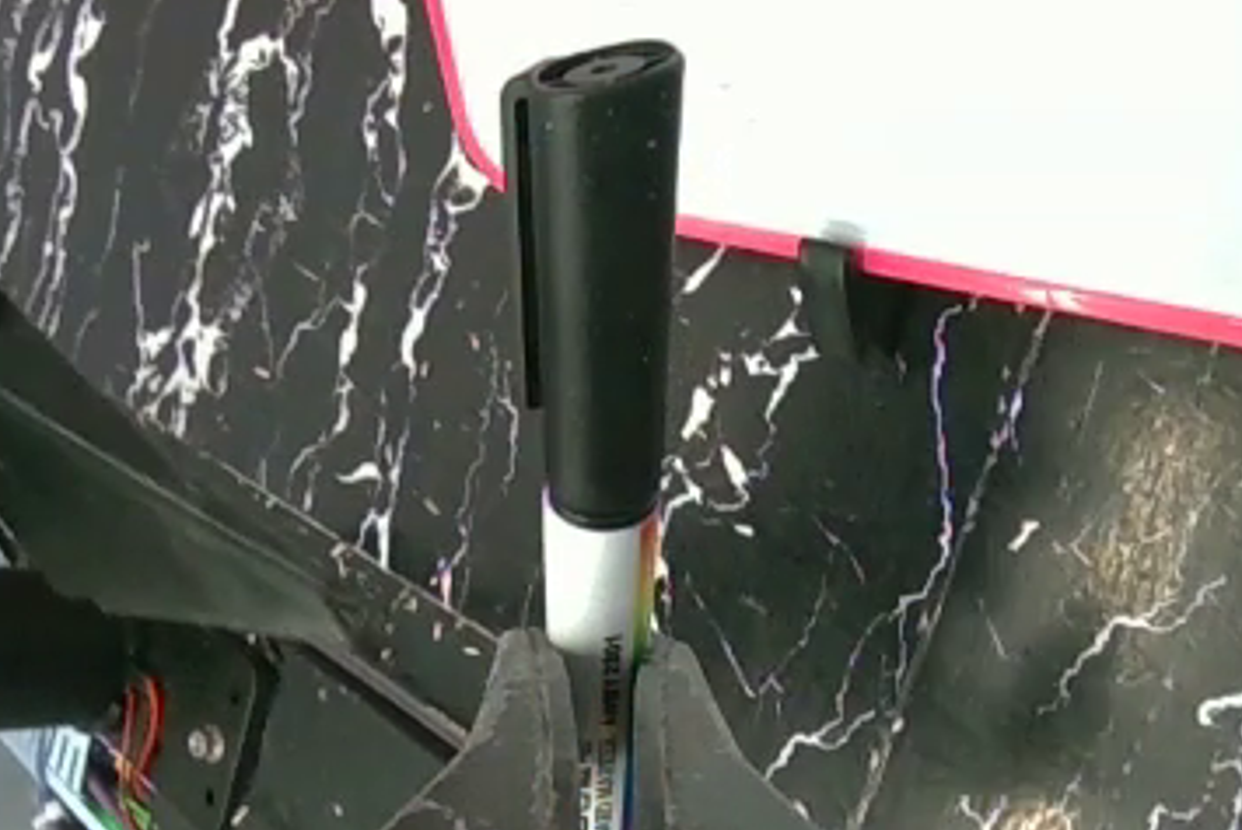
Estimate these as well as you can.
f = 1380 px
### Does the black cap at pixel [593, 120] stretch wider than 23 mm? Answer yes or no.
No.

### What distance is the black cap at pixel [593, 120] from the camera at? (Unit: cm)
10.6

